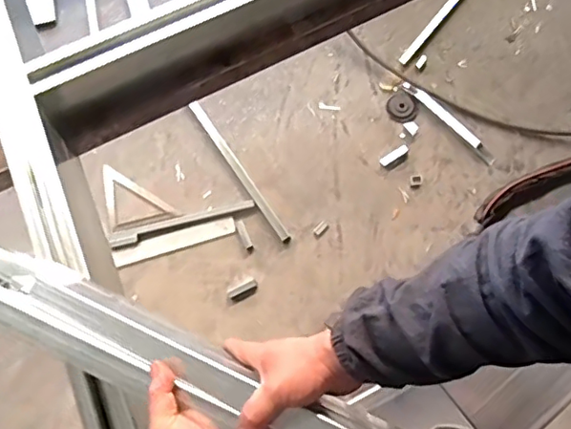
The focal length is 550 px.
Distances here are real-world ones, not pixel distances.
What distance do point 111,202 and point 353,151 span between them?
2.257 ft

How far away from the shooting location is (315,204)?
1.536 m

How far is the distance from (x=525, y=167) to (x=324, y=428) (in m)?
1.174

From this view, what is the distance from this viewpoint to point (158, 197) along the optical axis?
5.277 ft

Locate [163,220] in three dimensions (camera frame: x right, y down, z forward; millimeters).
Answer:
(-324, 11, 1578)

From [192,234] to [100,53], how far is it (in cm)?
71.8

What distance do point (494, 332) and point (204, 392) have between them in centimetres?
29.5

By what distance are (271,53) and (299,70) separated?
2.469 ft

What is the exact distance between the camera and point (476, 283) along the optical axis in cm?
41.1

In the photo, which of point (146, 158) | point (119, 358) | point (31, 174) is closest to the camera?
point (119, 358)

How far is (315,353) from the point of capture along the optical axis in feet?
1.710

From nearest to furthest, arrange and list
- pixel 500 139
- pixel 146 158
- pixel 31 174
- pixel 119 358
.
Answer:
pixel 119 358
pixel 31 174
pixel 500 139
pixel 146 158

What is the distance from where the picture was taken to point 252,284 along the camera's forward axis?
1489 millimetres

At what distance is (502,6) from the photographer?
158.3 cm

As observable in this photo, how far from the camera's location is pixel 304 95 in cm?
163.9

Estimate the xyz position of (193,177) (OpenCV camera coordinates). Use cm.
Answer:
(-25.3, -10.9, 161.0)

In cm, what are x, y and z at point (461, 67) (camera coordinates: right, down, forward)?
(52.3, -43.6, 156.2)

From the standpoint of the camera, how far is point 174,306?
1492 mm

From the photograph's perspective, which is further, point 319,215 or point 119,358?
point 319,215

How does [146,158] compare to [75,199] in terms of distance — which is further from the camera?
[146,158]

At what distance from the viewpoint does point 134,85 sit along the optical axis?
91.9 centimetres

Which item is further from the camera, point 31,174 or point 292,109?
point 292,109

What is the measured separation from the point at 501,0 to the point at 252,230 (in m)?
1.023
